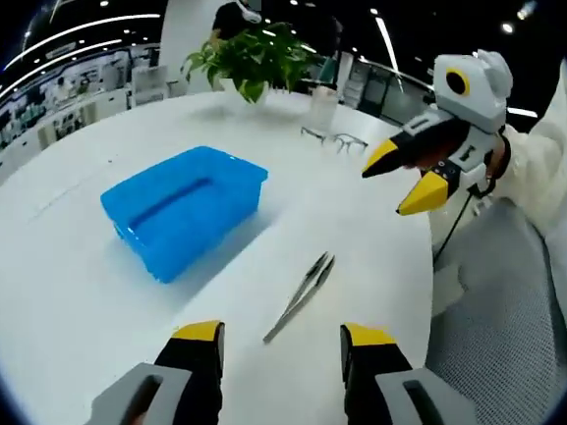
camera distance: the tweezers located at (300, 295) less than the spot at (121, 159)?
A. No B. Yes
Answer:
B. Yes
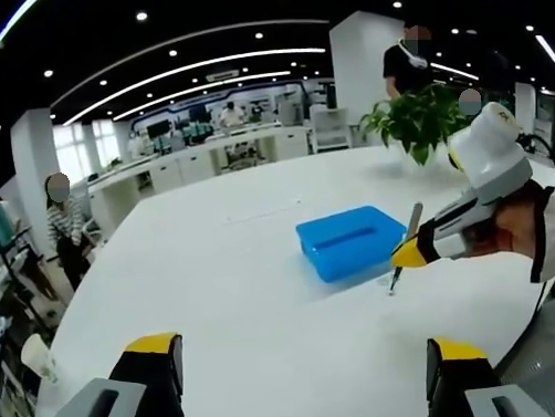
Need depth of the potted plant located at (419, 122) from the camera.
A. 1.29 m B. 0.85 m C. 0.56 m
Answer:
C. 0.56 m
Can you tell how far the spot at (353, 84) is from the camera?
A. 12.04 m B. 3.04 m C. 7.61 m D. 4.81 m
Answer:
B. 3.04 m
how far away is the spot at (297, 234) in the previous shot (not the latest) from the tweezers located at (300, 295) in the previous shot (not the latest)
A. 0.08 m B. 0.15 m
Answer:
A. 0.08 m
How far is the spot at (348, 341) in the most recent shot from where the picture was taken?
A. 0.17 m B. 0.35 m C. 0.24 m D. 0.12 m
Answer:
C. 0.24 m
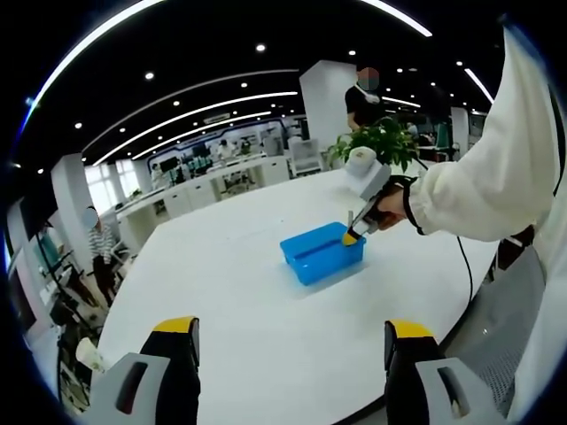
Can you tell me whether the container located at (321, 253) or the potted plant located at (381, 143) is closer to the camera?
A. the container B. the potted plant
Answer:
A. the container
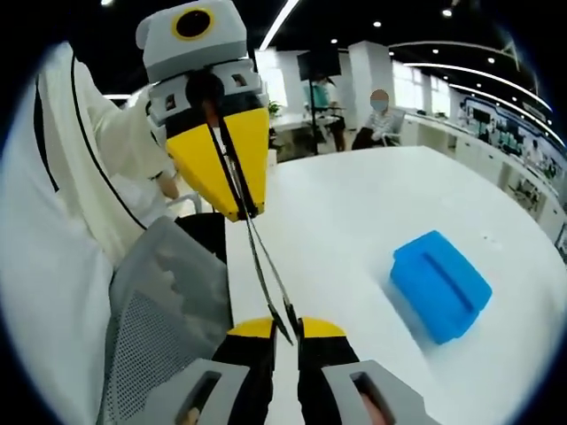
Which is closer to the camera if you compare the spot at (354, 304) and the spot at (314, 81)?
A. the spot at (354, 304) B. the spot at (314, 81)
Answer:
A. the spot at (354, 304)
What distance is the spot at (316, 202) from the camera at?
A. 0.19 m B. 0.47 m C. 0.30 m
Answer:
B. 0.47 m
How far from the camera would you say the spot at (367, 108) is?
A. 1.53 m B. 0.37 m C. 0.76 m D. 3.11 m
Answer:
D. 3.11 m
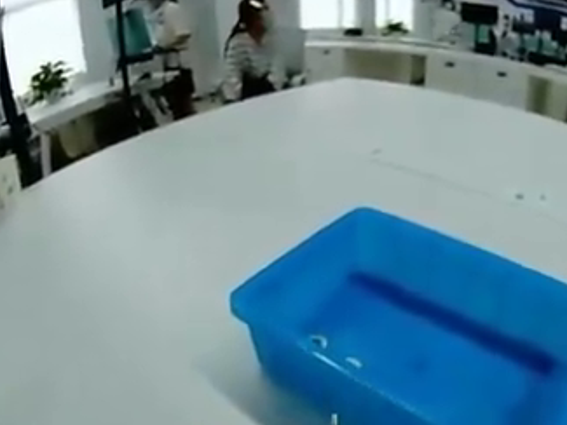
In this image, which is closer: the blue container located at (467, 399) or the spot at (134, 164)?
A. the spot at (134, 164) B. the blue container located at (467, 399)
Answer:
B. the blue container located at (467, 399)
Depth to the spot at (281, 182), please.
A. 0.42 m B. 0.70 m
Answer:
A. 0.42 m
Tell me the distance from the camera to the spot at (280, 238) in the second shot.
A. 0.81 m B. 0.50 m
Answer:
B. 0.50 m
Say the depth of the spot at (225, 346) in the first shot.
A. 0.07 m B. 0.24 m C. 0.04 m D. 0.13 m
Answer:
D. 0.13 m
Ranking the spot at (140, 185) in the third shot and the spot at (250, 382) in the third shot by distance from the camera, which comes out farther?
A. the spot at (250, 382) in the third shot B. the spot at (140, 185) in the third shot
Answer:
B. the spot at (140, 185) in the third shot
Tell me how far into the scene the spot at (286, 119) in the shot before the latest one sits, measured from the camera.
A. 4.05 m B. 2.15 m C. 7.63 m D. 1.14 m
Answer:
B. 2.15 m
